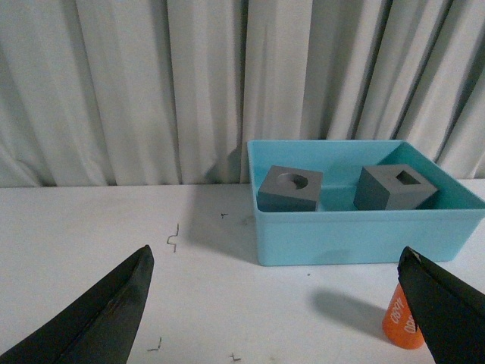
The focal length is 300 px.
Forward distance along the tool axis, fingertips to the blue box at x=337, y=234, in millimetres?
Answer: 240 mm.
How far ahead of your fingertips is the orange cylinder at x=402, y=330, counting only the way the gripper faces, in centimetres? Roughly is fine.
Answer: 13 cm.
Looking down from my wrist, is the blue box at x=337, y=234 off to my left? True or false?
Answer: False.
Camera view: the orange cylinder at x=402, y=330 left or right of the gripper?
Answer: Right.
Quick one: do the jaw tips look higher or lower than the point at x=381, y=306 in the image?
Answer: Higher.
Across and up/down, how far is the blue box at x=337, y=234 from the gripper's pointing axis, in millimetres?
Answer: Right: 119 mm, down: 189 mm.
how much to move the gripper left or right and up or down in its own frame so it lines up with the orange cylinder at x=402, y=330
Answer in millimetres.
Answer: Right: 165 mm, down: 229 mm.
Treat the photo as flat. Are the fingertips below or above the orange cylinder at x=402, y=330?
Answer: Above.
